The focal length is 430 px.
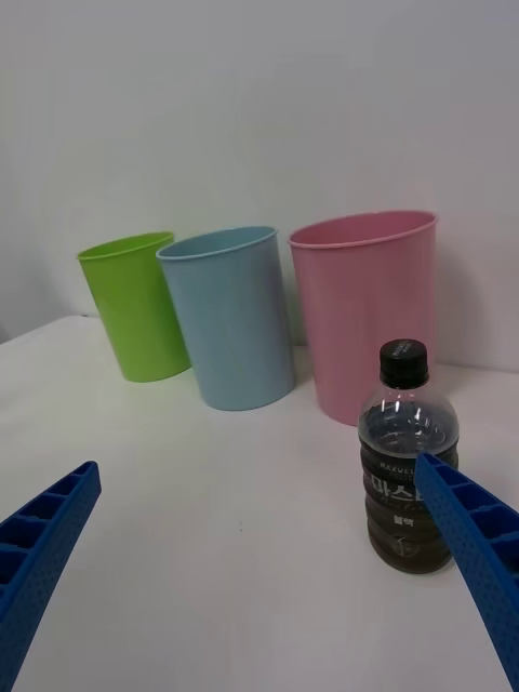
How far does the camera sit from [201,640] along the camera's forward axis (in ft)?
1.026

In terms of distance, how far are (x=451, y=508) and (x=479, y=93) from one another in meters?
0.486

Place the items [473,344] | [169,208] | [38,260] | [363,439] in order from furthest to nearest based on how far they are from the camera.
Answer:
1. [38,260]
2. [169,208]
3. [473,344]
4. [363,439]

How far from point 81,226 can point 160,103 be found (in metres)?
0.382

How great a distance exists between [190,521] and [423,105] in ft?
1.691

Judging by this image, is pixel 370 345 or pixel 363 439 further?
pixel 370 345

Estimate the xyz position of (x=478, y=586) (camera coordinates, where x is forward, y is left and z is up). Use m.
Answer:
(0.098, -0.052, -0.055)

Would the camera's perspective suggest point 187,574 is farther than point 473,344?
No

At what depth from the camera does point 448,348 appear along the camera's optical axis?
0.586 meters

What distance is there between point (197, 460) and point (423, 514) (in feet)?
0.935

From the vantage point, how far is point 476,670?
0.868ft

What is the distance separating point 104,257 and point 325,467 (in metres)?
0.445

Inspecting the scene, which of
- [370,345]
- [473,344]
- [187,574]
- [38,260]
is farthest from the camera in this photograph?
[38,260]

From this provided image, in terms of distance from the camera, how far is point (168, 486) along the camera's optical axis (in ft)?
1.563

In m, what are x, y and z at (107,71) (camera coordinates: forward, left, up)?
(0.703, 0.247, 0.465)

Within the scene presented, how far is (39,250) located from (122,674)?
3.417 feet

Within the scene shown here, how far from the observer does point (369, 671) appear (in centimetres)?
27.4

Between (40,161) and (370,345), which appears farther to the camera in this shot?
(40,161)

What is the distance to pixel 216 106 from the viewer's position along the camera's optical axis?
0.619 meters

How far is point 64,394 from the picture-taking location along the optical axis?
74.6 centimetres

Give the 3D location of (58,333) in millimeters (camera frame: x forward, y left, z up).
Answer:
(1078, 499, 40)

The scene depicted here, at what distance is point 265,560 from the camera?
365 millimetres

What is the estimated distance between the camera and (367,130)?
1.699ft
